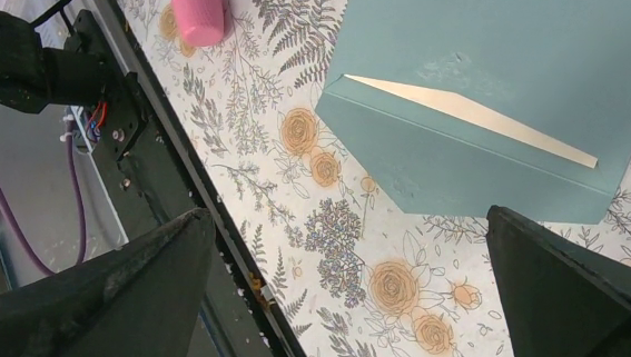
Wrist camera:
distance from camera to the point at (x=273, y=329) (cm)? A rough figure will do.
44

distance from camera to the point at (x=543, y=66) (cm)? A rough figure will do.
28

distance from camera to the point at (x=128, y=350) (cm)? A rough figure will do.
10

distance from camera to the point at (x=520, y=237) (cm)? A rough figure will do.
12

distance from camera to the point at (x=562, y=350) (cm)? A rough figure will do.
9

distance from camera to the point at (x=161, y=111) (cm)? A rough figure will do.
53

